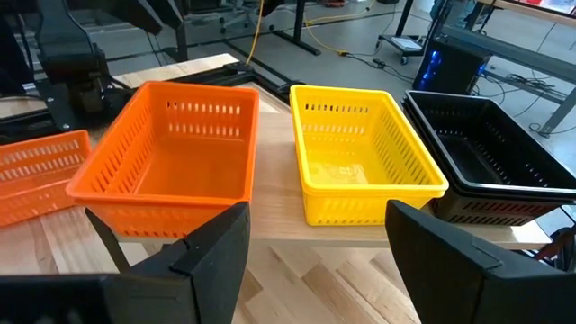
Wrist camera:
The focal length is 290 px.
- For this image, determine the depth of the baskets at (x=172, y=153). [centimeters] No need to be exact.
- About 30 cm.
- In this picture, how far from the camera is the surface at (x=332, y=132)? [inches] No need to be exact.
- About 13 in.
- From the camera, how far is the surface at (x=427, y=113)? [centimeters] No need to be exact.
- About 35 cm.
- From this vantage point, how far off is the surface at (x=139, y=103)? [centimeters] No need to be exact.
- About 27 cm.
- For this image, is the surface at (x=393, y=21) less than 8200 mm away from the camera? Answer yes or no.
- Yes.
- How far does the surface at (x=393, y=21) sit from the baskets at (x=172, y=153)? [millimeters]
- About 5504 mm.
